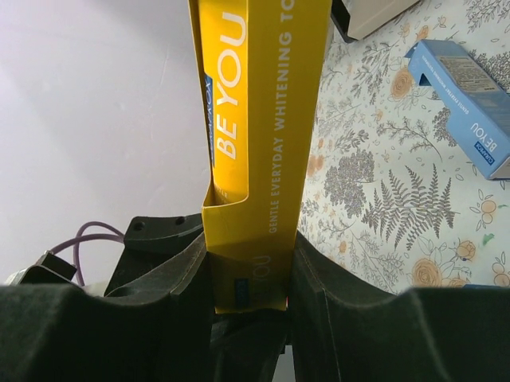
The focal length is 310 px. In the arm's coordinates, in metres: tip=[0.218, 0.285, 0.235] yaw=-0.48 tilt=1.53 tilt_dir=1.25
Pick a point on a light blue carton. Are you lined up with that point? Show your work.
Light blue carton: pixel (441, 65)
Spot straight below the gripper: right of the image
Offset right in the image ≈ 0.000 m
Offset up in the image ≈ 0.180 m
Image right, in the arm's axes = (cos(yaw), sin(yaw)) = (cos(-0.48), sin(-0.48)) = (0.887, -0.462)
Image up, in the arm's axes = (-sin(yaw), cos(yaw)) = (0.462, 0.887)
Move = offset right × image right + offset up × image up = 0.000 × (0.887, -0.462) + 0.180 × (0.462, 0.887) = (0.083, 0.160) m
Goal = tip + move = (0.218, 0.285) + (0.083, 0.160) = (0.301, 0.445) m
Length of the move = √(0.083² + 0.160²) = 0.180 m
Lined up (within 0.02 m)? 0.180 ≥ 0.02, so no
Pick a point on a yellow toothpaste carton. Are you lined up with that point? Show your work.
Yellow toothpaste carton: pixel (259, 48)
Spot straight below the gripper: right of the image
Offset right in the image ≈ 0.093 m (as if seen from straight overhead; perspective puts the point's pixel left of the landing spot)
Offset up in the image ≈ 0.002 m
Image right, in the arm's axes = (cos(yaw), sin(yaw)) = (cos(-0.48), sin(-0.48)) = (0.887, -0.462)
Image up, in the arm's axes = (-sin(yaw), cos(yaw)) = (0.462, 0.887)
Move = offset right × image right + offset up × image up = 0.093 × (0.887, -0.462) + 0.002 × (0.462, 0.887) = (0.083, -0.041) m
Goal = tip + move = (0.218, 0.285) + (0.083, -0.041) = (0.301, 0.244) m
Length of the move = √(0.083² + (-0.041)²) = 0.093 m
Lined up (within 0.02 m)? 0.093 ≥ 0.02, so no
